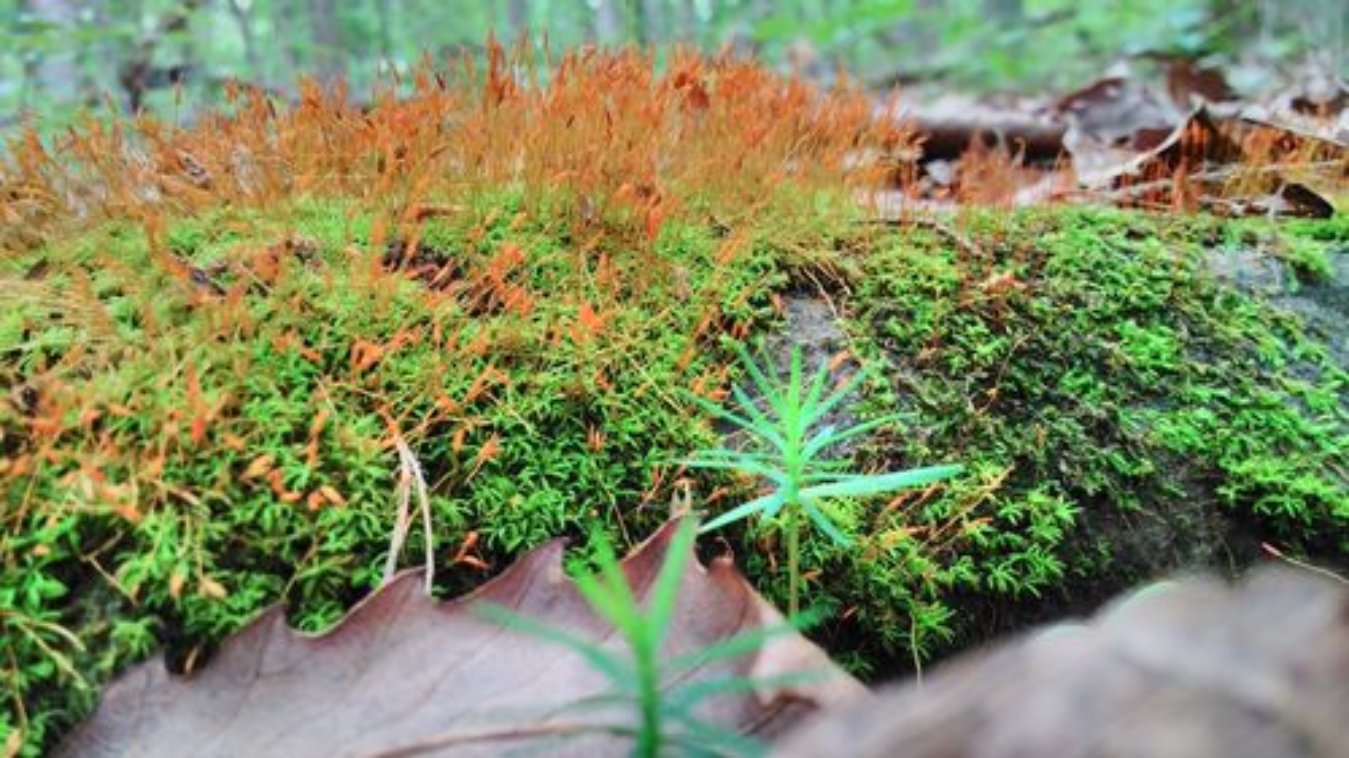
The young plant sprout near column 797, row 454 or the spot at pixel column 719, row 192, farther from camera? spot at pixel column 719, row 192
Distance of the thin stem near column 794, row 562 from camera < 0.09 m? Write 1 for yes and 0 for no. 0
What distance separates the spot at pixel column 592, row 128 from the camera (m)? 0.313
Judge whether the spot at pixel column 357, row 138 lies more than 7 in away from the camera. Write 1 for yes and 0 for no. 1
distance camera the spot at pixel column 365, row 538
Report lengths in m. 0.234
